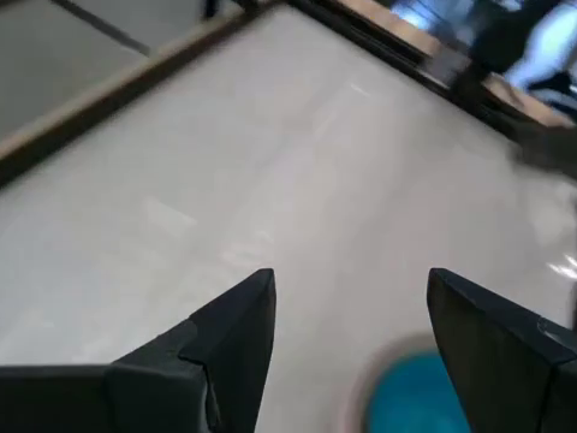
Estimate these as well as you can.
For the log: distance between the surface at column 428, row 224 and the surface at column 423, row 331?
15.7 cm
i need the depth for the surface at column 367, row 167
55.1 cm
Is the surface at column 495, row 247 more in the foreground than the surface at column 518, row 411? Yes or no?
No
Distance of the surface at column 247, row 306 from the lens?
8.2 cm
